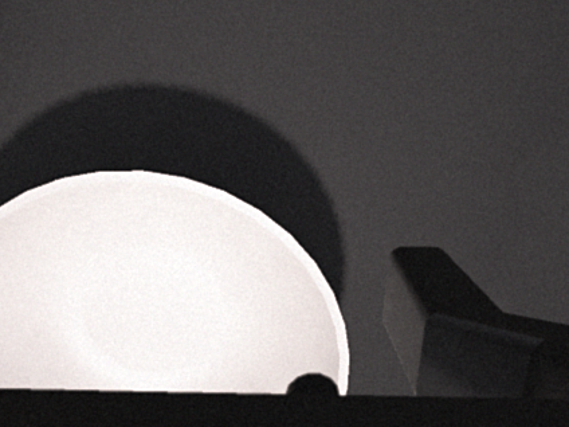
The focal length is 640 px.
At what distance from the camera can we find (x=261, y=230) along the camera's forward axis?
0.696 ft

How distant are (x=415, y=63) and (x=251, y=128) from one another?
0.06 m

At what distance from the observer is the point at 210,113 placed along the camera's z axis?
0.23 metres

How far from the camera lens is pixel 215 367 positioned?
0.26 meters

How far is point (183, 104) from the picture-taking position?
223 mm

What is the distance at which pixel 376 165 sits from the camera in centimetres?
23.5

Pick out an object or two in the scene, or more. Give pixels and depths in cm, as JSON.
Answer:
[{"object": "bowl", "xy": [141, 293], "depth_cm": 24.4}]

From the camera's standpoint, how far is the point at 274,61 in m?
0.22

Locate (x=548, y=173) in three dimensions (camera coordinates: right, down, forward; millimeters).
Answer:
(95, -14, 240)

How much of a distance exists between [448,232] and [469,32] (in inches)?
2.85

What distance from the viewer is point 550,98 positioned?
0.754 ft

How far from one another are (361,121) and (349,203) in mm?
31

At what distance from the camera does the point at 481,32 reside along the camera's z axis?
0.22 meters

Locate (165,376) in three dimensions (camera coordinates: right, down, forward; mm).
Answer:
(-49, 67, 259)

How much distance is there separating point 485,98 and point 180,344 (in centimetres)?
14.6
